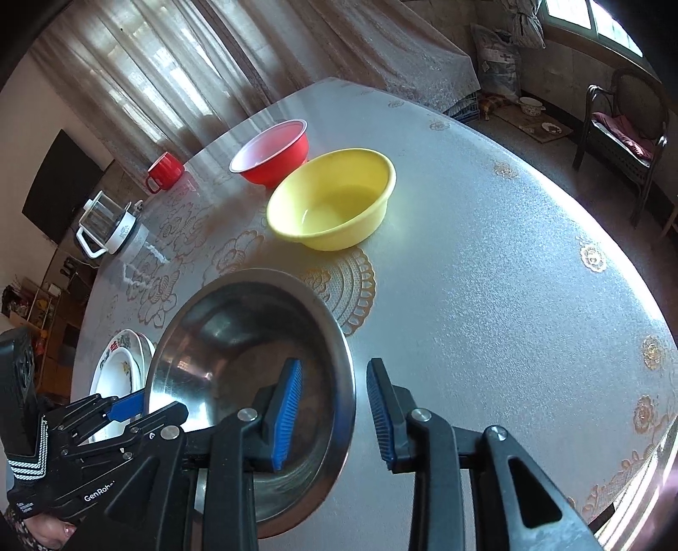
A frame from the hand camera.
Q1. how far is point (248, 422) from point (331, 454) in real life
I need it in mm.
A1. ~46 millimetres

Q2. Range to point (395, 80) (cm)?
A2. I'd say 109.6 centimetres.

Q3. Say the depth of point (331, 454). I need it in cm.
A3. I'd say 10.0 centimetres.

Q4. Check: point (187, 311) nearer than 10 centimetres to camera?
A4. nope

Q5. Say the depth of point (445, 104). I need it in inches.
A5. 49.4 inches or so.

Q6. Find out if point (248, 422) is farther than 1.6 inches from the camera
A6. yep

